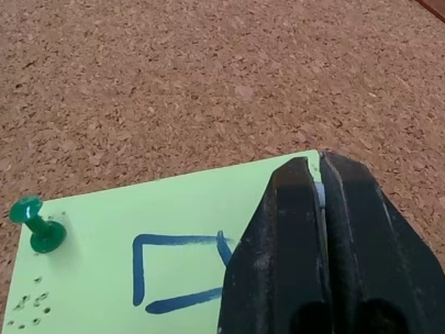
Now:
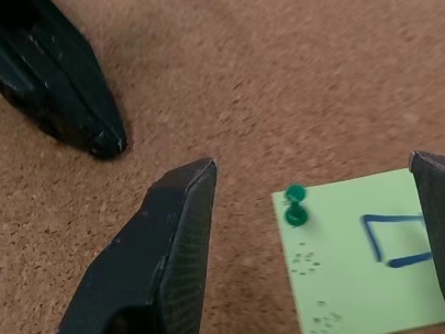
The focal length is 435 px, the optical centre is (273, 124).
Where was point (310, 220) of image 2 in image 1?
[64, 243]
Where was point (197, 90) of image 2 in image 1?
out of view
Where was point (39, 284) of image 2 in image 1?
out of view
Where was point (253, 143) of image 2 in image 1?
[23, 138]
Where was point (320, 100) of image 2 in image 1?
[131, 76]
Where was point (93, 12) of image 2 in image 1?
out of view
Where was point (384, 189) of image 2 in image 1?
[182, 190]
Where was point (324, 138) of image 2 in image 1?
[121, 126]
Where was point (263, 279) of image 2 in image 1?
out of view
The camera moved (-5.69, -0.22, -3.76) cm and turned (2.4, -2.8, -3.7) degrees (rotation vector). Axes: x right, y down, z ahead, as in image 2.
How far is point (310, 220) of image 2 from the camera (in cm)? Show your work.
In image 1: (64, 243)
Lens distortion: small
Corrected for the turn = (64, 243) rotated by (-2.4, 2.8, 3.7) degrees = (80, 247)
Disparity in x = 80 - 310 = -230 px
Pixels from centre = 80 - 273 = -193 px
Depth = (focal length * move right - pixels from centre * move ahead) / disparity = (435 * (-5.69) - (-193) * (-3.76)) / (-230) = (-2475.15 - 725.68) / (-230) = -3200.83 / (-230) = 13.9 cm
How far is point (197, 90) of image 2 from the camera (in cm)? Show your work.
In image 1: out of view, so can't triangulate
Estimated depth ≈ 18.0 cm
